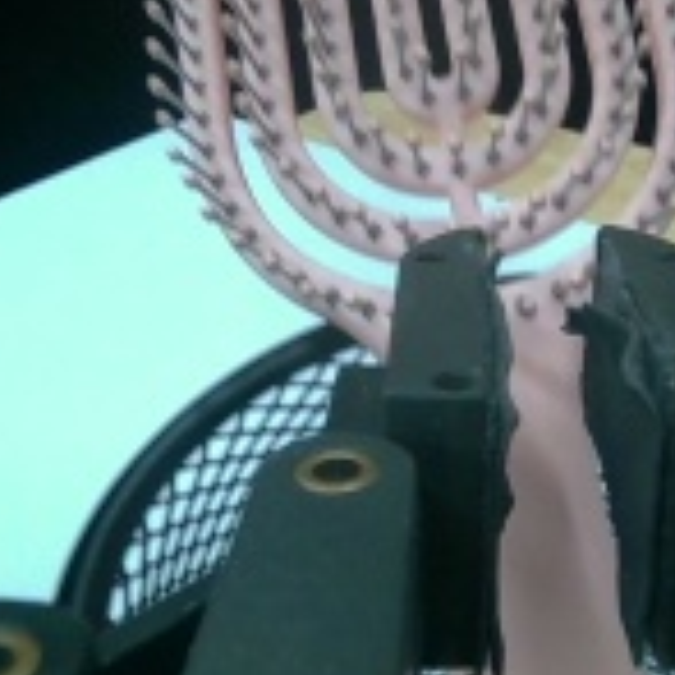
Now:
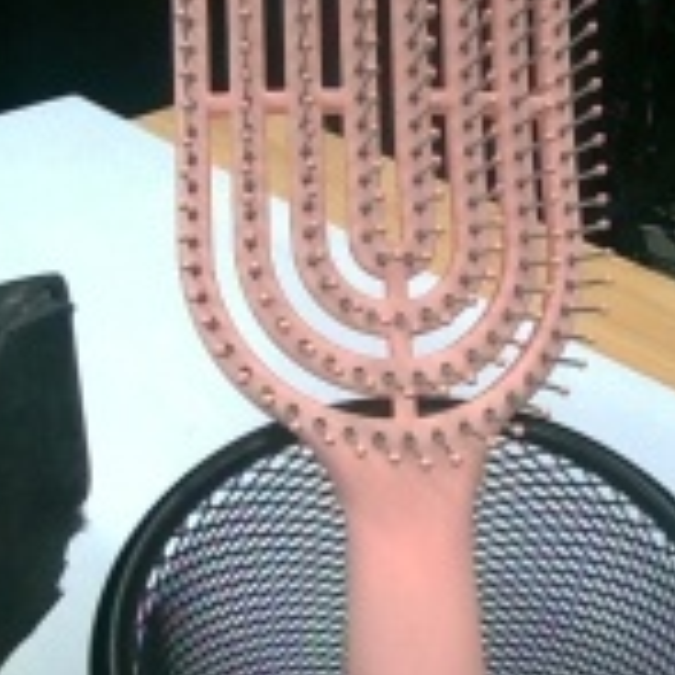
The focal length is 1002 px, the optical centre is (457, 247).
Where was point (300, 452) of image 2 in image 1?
[358, 360]
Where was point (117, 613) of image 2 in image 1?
[93, 558]
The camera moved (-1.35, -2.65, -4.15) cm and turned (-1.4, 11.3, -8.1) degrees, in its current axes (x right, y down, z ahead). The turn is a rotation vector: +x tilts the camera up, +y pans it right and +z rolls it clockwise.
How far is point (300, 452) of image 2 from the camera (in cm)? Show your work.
In image 1: (358, 360)
Lens distortion: small
With the camera's turn undone = (358, 360) rotated by (1.4, -11.3, 8.1) degrees = (139, 309)
Disparity in x = 139 - 300 = -161 px
Pixels from centre = 139 - 457 = -318 px
Depth = (focal length · move right - pixels from centre · move ahead) / disparity = (1002 · (-1.35) - (-318) · (-4.15)) / (-161) = (-1352.7 - 1319.7) / (-161) = -2672.4 / (-161) = 16.6 cm
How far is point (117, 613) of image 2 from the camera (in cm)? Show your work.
In image 1: (93, 558)
Lens distortion: small
With the camera's turn undone = (93, 558) rotated by (1.4, -11.3, 8.1) degrees = (-192, 488)
Disparity in x = -192 - 117 = -309 px
Pixels from centre = -192 - 457 = -649 px
Depth = (focal length · move right - pixels from centre · move ahead) / disparity = (1002 · (-1.35) - (-649) · (-4.15)) / (-309) = (-1352.7 - 2693.35) / (-309) = -4046.05 / (-309) = 13.1 cm
